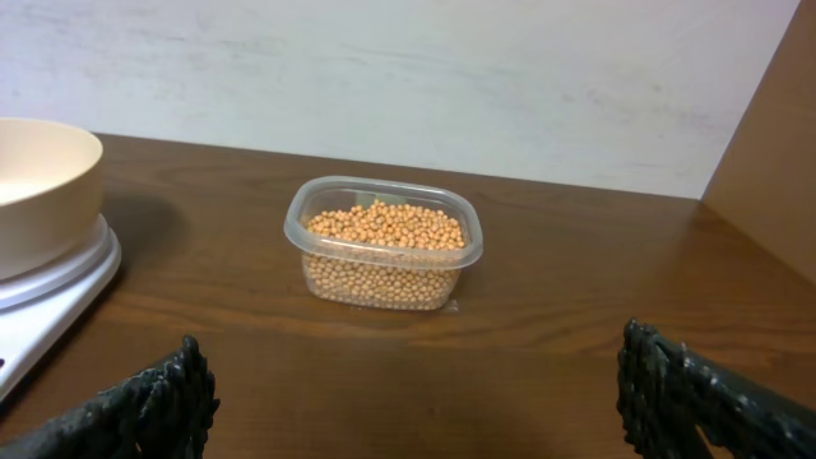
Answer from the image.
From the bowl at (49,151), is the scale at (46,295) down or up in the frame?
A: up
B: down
B
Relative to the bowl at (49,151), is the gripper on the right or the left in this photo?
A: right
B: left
A
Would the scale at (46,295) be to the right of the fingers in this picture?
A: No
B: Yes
A
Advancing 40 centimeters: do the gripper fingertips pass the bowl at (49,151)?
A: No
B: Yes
B
